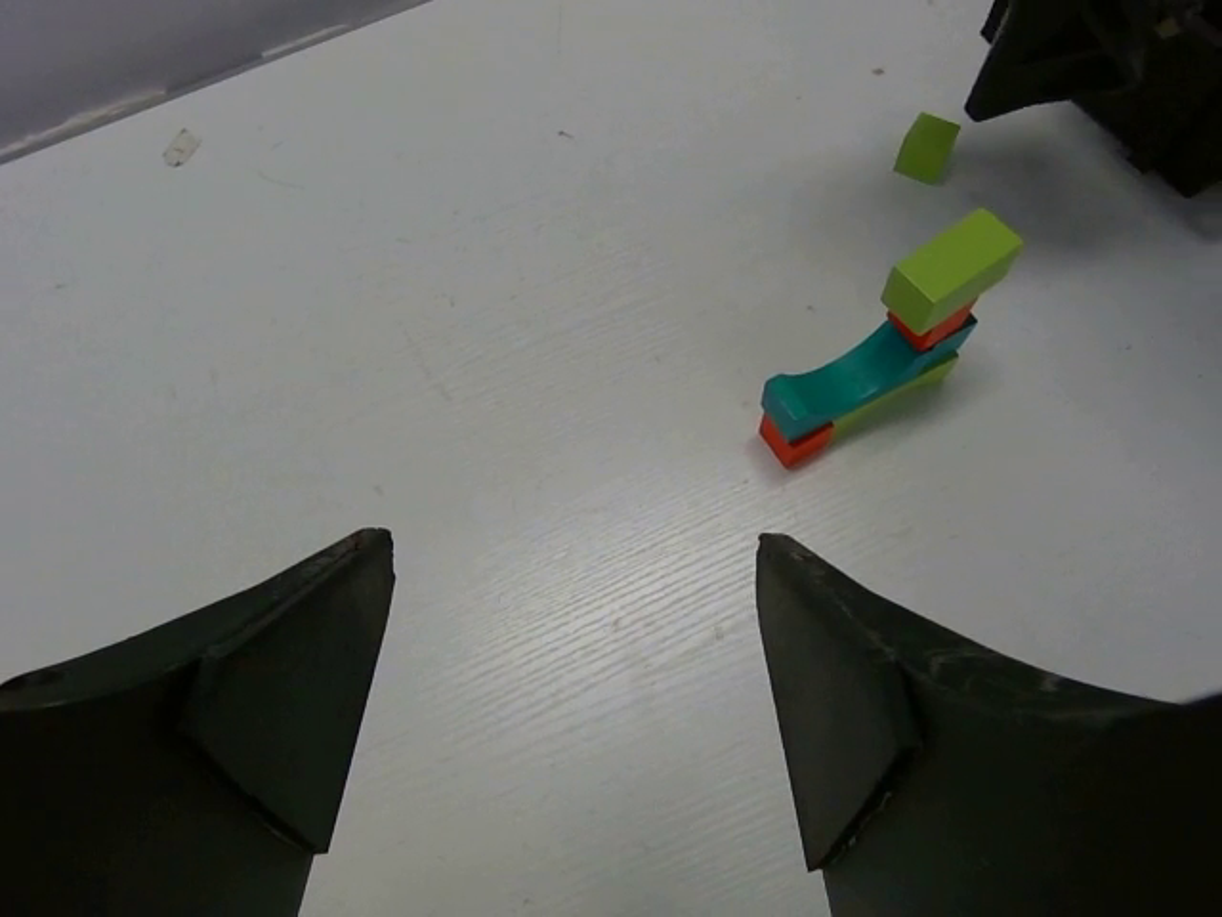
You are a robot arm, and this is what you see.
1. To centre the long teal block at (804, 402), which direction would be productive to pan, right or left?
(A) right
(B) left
(A)
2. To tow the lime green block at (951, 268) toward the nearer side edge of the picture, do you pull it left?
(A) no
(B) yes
(A)
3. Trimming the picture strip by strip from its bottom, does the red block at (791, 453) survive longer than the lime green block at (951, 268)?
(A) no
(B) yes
(A)
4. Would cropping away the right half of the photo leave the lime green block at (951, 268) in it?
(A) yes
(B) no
(B)
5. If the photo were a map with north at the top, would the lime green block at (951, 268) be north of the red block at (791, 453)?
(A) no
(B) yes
(B)
